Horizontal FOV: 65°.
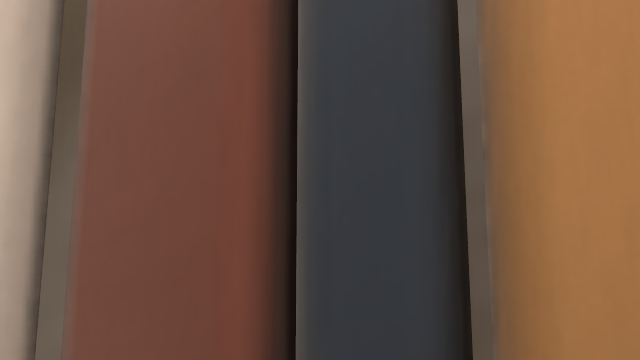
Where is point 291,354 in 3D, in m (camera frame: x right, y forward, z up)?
(-0.022, 0.390, -0.135)

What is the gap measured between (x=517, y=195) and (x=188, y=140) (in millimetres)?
240

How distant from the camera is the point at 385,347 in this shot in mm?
308

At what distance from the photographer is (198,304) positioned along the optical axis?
1.189ft

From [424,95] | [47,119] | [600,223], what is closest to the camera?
[600,223]

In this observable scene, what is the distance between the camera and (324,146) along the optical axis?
34.3cm

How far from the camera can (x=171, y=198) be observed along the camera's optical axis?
0.383 meters

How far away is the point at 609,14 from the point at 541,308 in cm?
15.4

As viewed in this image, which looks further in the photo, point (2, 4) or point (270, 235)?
point (2, 4)

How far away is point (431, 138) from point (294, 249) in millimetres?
148

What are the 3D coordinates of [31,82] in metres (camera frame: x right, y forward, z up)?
(-0.248, 0.433, 0.084)

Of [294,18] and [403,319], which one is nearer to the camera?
[403,319]

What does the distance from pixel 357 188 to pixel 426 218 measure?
0.157 feet

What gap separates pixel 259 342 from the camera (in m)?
0.360

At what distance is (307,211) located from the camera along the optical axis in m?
0.345

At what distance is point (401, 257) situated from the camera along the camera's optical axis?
12.33 inches

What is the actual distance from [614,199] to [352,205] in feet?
0.484

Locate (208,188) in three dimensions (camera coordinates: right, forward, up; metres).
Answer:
(-0.083, 0.373, -0.006)

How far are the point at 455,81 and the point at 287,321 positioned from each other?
0.216m

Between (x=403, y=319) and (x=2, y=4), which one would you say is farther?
(x=2, y=4)

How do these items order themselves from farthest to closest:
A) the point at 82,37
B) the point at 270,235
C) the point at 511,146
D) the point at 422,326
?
the point at 82,37 > the point at 270,235 > the point at 422,326 > the point at 511,146

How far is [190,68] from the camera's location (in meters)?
0.395

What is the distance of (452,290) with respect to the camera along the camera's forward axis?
316mm
